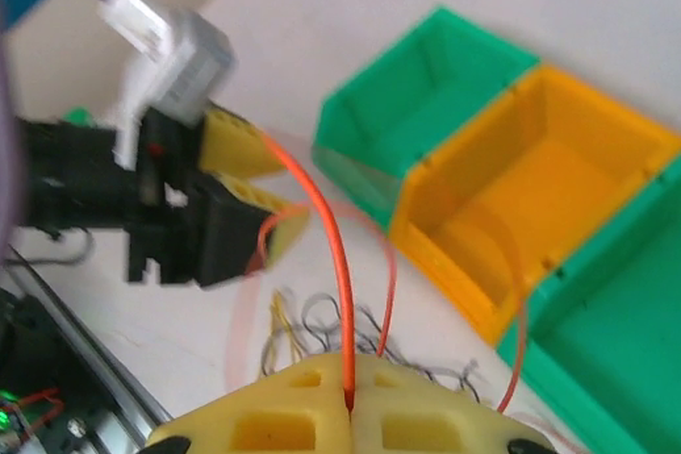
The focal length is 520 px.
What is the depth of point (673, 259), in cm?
36.3
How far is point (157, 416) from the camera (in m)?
0.449
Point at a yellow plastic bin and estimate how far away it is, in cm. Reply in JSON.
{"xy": [535, 173], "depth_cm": 43.5}
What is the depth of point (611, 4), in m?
0.500
